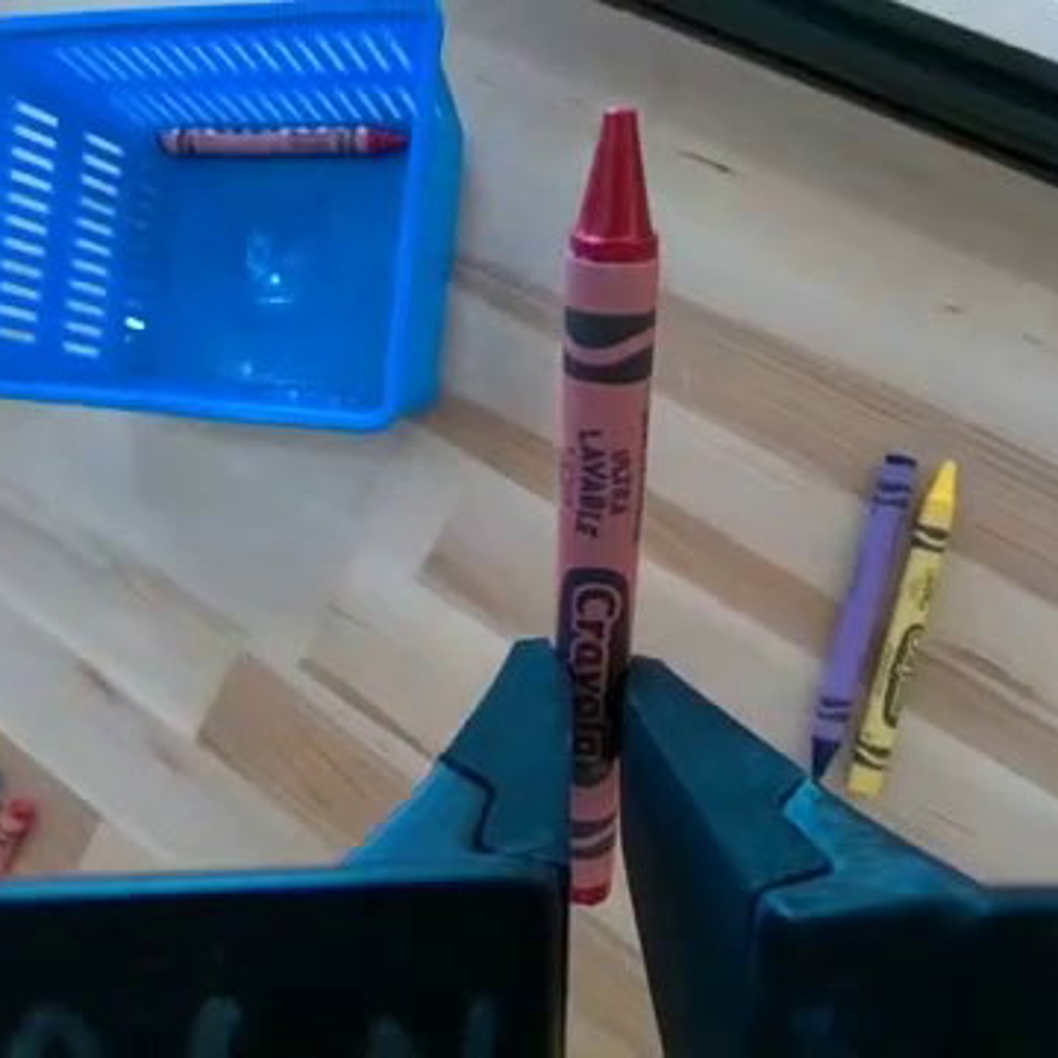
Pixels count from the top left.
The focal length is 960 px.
Query: Which is further into the scene, the red crayon or the blue basket?
Result: the blue basket
Query: What's the span of the red crayon along its longest direction? A rough figure will do.
Result: ~8 cm
